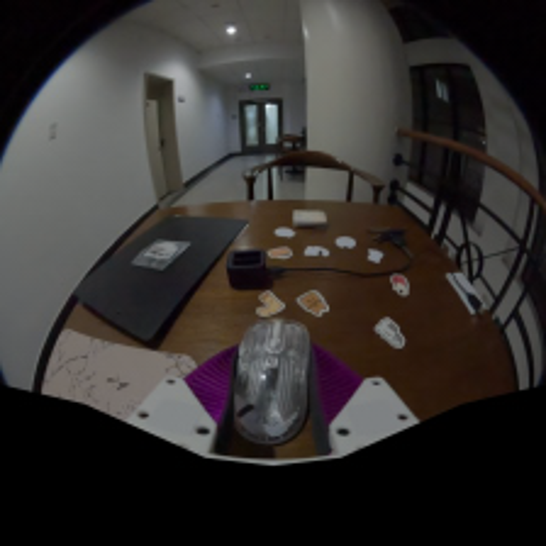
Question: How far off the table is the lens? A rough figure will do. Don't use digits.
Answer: eight inches

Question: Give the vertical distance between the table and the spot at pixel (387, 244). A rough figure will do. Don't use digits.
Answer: zero inches

